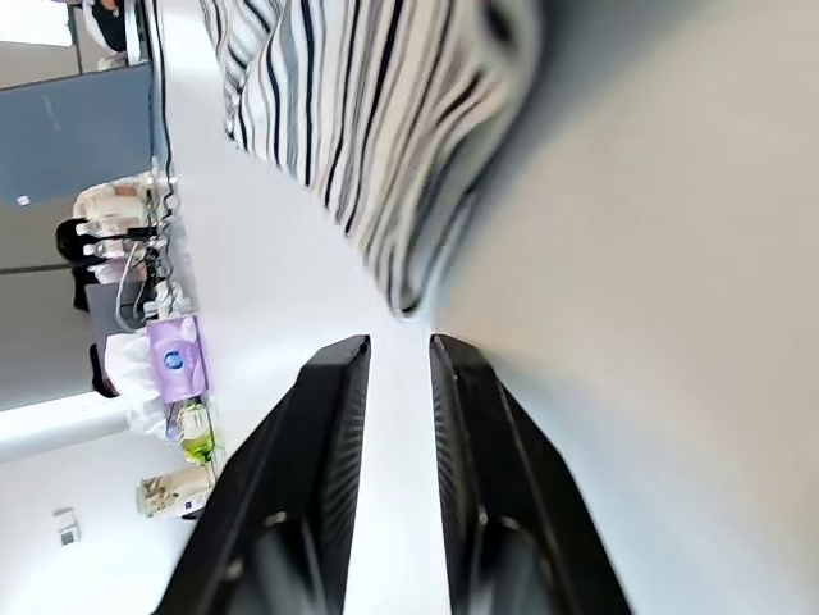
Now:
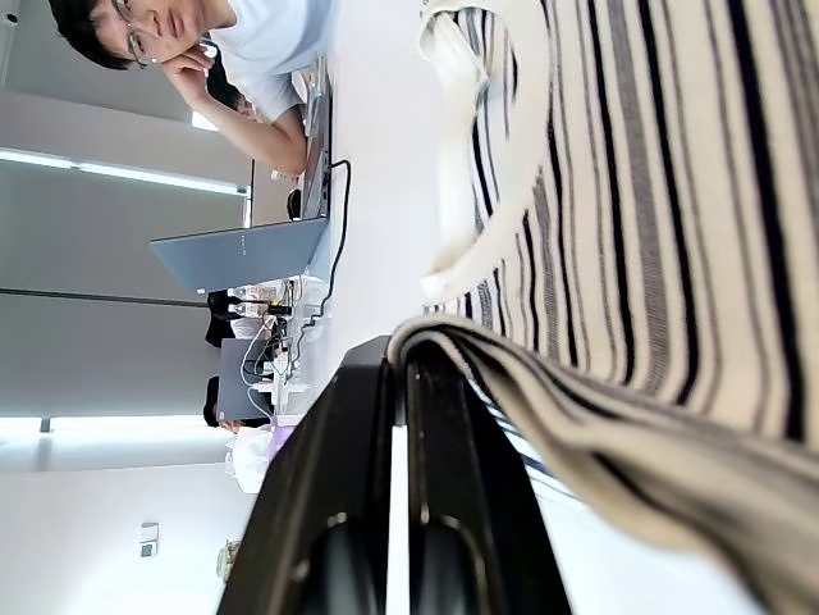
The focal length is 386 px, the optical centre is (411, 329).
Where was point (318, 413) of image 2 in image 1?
on the gripper
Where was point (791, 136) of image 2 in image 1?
out of view
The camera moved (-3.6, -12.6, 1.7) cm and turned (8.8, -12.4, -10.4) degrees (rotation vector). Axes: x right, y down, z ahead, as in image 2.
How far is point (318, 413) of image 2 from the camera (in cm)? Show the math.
In image 1: it moves with the camera, so can't triangulate
Estimated depth ≈ 6.8 cm
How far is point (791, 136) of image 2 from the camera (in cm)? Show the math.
In image 1: out of view, so can't triangulate
Estimated depth ≈ 9.3 cm
